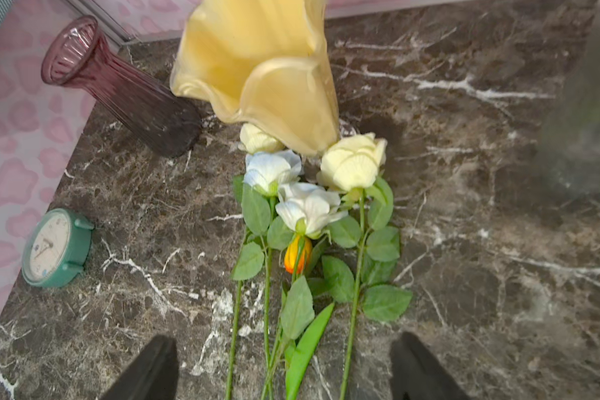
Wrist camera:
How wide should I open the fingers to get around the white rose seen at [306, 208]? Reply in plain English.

Best guess: 70 millimetres.

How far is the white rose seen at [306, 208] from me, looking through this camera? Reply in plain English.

The camera is 373 millimetres from the white rose seen at [306, 208].

